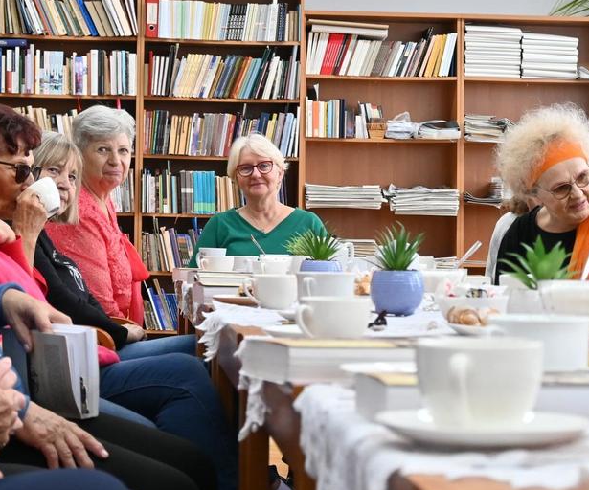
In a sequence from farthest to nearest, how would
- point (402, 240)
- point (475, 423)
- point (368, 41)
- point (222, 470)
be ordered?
point (368, 41) → point (222, 470) → point (402, 240) → point (475, 423)

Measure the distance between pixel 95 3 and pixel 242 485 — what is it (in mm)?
4390

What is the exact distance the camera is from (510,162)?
11.5ft

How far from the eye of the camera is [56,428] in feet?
6.24

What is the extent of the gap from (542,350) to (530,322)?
0.24 m

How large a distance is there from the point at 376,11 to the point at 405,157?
0.83 meters

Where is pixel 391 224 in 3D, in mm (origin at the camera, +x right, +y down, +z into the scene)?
(529, -112, 6303)

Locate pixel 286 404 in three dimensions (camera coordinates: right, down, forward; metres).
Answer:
(-0.01, 0.17, 1.22)

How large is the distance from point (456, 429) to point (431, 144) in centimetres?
560

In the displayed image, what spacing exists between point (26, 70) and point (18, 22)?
0.82 ft

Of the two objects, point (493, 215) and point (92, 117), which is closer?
point (92, 117)

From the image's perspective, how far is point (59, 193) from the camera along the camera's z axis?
11.9 feet

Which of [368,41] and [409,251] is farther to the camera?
[368,41]

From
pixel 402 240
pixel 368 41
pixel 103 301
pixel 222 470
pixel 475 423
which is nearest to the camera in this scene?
pixel 475 423

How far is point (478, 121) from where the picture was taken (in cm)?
613

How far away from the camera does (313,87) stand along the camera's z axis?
20.3ft

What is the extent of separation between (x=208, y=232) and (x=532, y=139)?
1.65 m

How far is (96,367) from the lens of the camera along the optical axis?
215 cm

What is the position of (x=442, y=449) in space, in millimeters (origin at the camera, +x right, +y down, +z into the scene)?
(106, 147, 830)

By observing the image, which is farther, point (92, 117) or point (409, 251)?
point (92, 117)

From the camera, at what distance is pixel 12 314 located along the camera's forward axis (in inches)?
90.7

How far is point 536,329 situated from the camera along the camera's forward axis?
109cm

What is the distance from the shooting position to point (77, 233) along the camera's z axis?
12.8 feet
